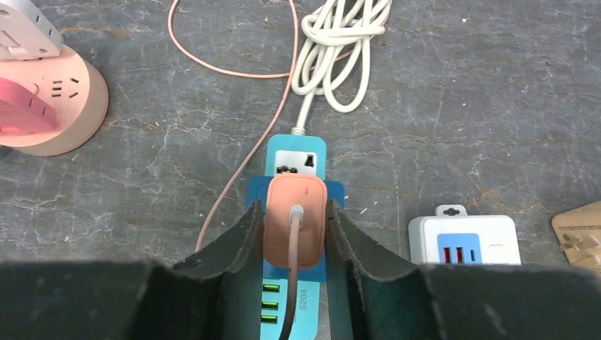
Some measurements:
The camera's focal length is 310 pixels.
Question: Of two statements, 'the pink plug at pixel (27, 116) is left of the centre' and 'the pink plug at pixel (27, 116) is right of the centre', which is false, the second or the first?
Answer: the second

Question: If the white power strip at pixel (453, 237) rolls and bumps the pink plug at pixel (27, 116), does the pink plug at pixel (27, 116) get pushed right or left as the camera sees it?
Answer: left

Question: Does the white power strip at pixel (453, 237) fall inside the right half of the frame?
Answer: yes

